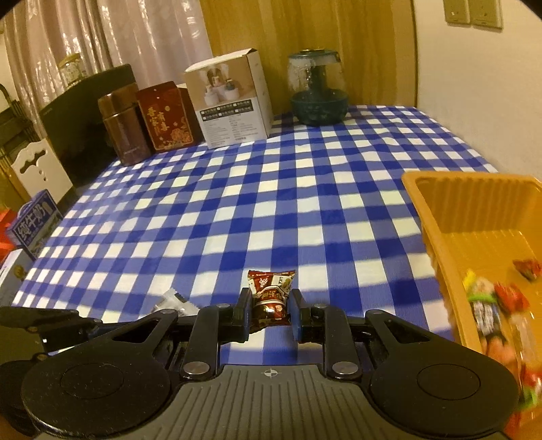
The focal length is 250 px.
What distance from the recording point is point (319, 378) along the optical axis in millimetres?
54

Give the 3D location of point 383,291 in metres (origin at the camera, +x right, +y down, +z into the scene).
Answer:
(0.100, 0.050, 0.204)

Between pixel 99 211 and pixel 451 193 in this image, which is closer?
pixel 451 193

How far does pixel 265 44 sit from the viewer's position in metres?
0.464

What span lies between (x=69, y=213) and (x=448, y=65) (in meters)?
0.880

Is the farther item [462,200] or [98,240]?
[98,240]

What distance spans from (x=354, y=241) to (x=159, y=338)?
223mm

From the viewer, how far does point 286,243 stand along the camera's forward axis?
0.270m

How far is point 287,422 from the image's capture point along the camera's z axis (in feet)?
0.133

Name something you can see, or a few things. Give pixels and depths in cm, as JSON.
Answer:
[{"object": "small red candy wrapper", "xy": [271, 296], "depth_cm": 14.0}]

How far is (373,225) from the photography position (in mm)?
265

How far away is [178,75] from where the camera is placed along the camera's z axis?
119.7 cm

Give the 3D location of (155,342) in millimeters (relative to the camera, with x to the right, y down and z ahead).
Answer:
(-34, 32, 65)

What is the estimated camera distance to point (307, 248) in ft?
0.851

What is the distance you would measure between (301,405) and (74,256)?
1.405ft

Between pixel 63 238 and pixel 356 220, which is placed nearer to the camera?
pixel 356 220

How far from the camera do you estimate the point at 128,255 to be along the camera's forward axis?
30.6 centimetres

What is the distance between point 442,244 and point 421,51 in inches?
23.15
